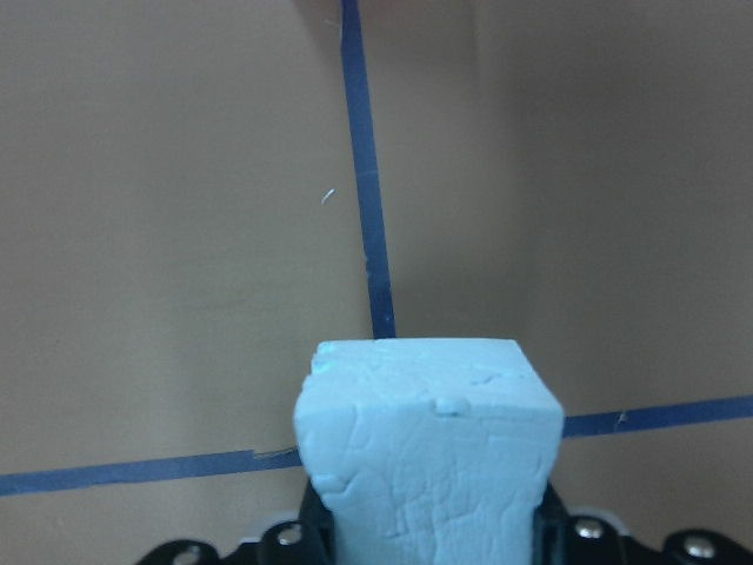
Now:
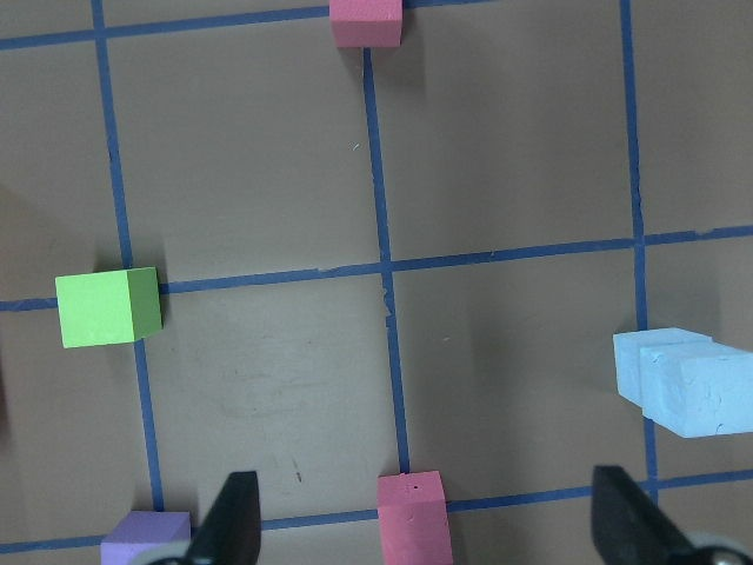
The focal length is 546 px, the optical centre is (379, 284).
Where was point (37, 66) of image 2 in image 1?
out of view
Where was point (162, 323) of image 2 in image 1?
out of view
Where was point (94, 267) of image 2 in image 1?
out of view
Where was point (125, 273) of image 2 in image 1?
out of view
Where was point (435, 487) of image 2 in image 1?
out of view
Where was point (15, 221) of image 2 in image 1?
out of view
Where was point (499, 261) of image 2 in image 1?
[638, 431]
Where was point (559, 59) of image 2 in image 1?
out of view
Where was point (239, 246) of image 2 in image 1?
[89, 405]
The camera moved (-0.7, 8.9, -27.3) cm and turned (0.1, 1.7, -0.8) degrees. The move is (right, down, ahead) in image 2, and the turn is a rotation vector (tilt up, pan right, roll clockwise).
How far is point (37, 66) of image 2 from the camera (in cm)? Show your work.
Match in image 1: out of view, so can't triangulate
Estimated depth ≈ 50.0 cm
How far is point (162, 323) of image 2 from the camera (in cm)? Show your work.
Match in image 1: out of view, so can't triangulate
Estimated depth ≈ 51.8 cm
